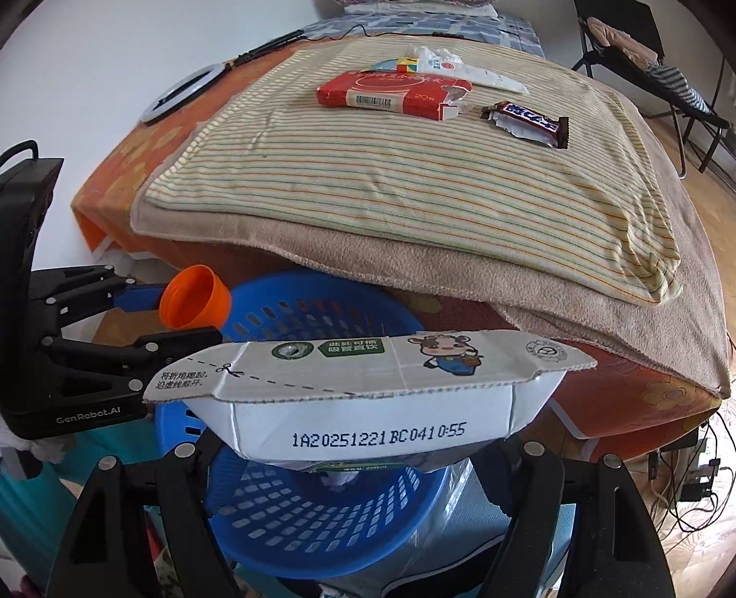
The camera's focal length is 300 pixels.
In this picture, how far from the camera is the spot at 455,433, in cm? ~7.1 cm.
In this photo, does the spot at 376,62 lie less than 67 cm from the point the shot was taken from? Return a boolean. True
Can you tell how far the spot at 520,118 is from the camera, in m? ~0.208 m.
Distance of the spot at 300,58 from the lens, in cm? ~39.6 cm.
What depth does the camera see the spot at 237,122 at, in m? ~0.288 m.
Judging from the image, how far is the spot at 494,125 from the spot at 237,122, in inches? ~11.3 in.
